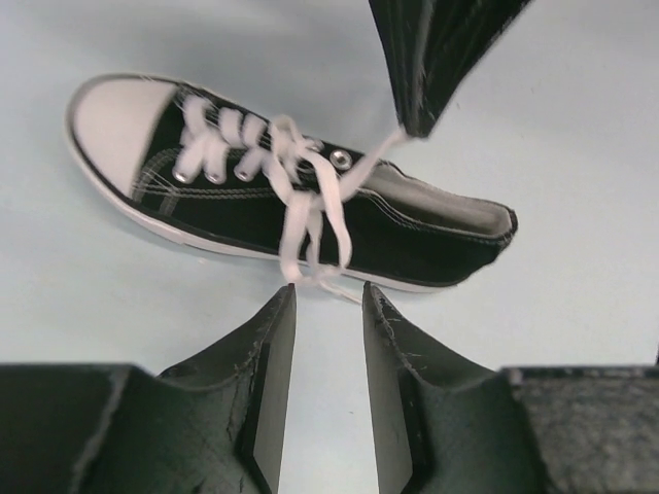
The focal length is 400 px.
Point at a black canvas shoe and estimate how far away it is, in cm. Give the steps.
Location: (218, 179)
Edge pixels: (71, 145), (509, 242)
Size in the image = sqrt((509 - 71)**2 + (242 - 145)**2) = 449 px
Actual size ~ 23.9 cm
Distance = focal length * actual size / size in the image = 400 * 23.9 / 449 = 21.3 cm
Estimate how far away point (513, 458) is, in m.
0.037
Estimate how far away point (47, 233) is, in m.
0.247
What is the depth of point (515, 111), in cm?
29.1
